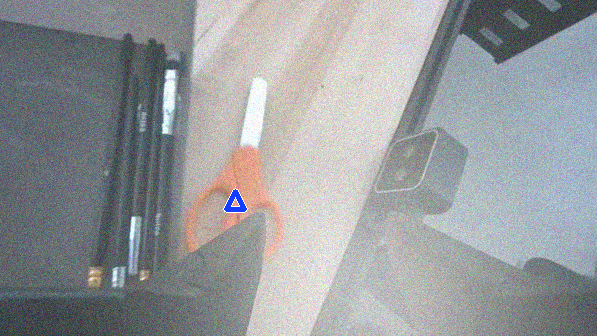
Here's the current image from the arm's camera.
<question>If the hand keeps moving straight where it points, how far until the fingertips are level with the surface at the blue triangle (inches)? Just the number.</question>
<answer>2.6</answer>
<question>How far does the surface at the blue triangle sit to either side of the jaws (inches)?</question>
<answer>left 1.9</answer>
